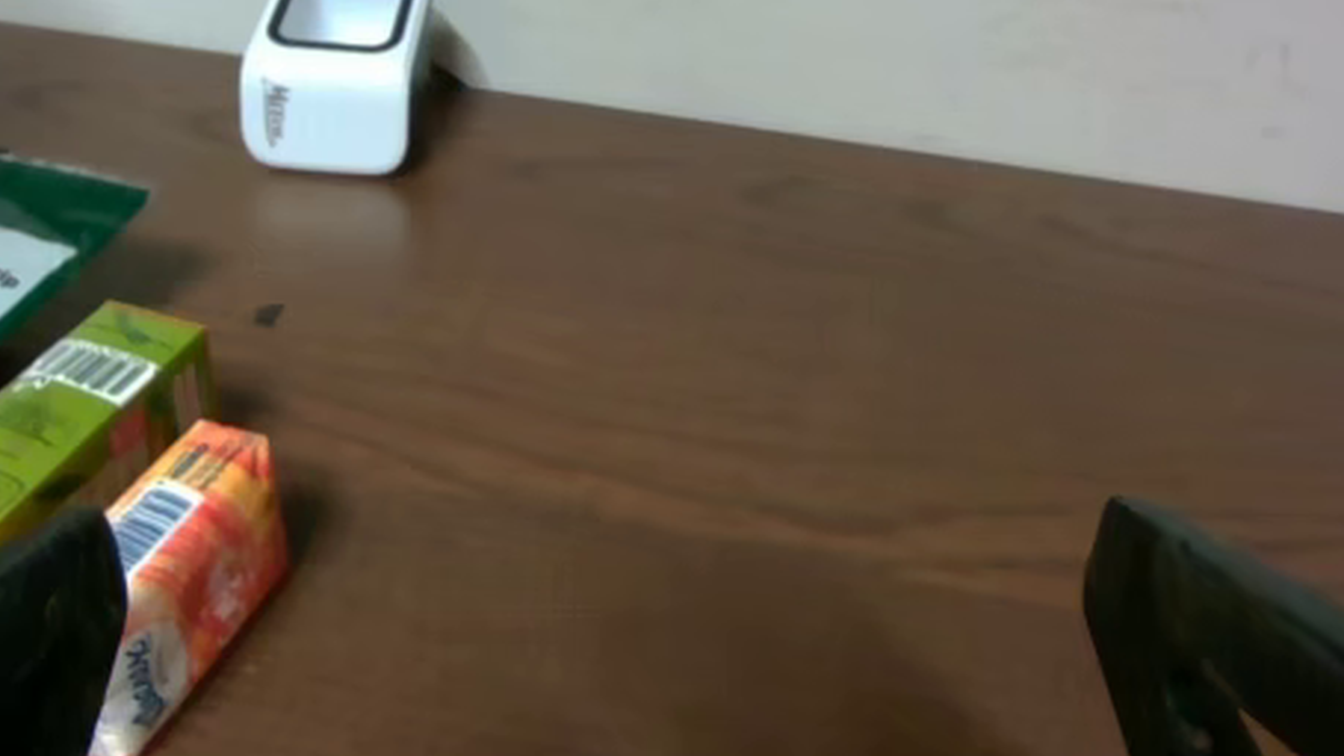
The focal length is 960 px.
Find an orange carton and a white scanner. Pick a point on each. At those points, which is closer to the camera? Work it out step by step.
Orange carton: at (196, 521), depth ≈ 24.0 cm
White scanner: at (335, 69), depth ≈ 48.5 cm
Compare the depths: 24.0 < 48.5
Answer: orange carton
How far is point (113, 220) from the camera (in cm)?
36.4
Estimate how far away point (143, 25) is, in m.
0.650
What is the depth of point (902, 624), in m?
0.290
